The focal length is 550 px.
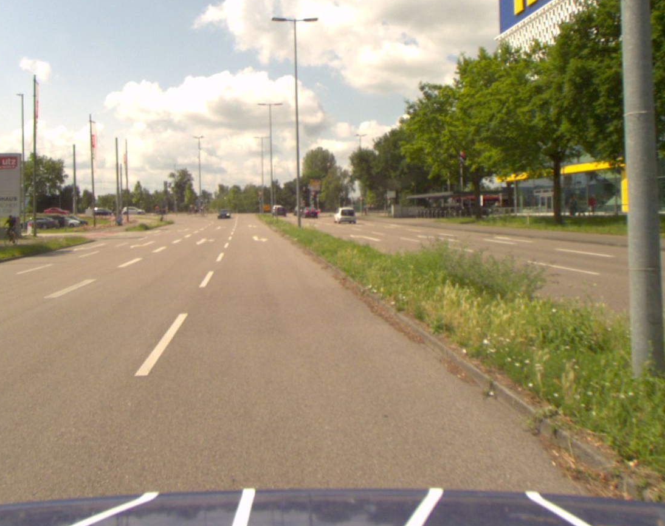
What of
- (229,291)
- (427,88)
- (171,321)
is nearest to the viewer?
(171,321)

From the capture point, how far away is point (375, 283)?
31.1 ft

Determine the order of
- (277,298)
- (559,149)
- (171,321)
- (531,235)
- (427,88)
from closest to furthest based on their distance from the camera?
(171,321), (277,298), (531,235), (559,149), (427,88)

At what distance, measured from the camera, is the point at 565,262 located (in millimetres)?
17904

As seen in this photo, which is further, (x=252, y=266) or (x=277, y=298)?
(x=252, y=266)

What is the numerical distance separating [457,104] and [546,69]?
14.7 m

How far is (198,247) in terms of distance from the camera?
24466 millimetres

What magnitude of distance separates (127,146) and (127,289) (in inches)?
2396

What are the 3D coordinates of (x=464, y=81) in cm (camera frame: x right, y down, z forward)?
(1119, -1620, 5033)

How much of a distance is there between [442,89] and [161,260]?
3671 centimetres

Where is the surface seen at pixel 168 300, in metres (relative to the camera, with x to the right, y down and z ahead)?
(-3.27, 0.73, 10.44)

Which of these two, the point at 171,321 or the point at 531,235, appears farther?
the point at 531,235

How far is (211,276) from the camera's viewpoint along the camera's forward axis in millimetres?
13863

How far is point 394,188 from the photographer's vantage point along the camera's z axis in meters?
71.7

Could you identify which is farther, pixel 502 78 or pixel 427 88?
pixel 427 88

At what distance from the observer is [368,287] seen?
10080 millimetres

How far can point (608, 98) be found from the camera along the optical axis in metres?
25.0

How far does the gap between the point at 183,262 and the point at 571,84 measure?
1885 cm

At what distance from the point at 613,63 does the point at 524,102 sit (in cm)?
724

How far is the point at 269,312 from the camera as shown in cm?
923

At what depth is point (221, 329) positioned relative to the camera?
309 inches

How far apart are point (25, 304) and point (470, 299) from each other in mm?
8270

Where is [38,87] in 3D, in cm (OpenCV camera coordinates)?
(-2093, -1230, 3545)
